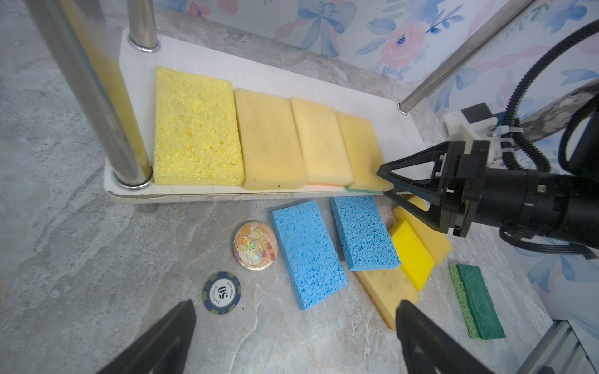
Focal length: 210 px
### If every pixel's x is replaced by image width minus x, does the green sponge at (x=458, y=285) then sit to the left or right of the orange-yellow sponge at (x=198, y=147)?
left

### Turning the photo upside down by spinning it 180 degrees, on which side would the orange-yellow sponge at (x=198, y=147) appear, right or left?
right

### Where would you grab the green sponge at (x=458, y=285), its right or left side, to pull it out toward the nearest side edge of the image?
right

### A laser rangefinder at the camera fires one pulse that strikes both the blue poker chip at (x=221, y=294) and the green sponge at (x=458, y=285). Does the reflection off the blue poker chip at (x=221, y=294) come back later?
no

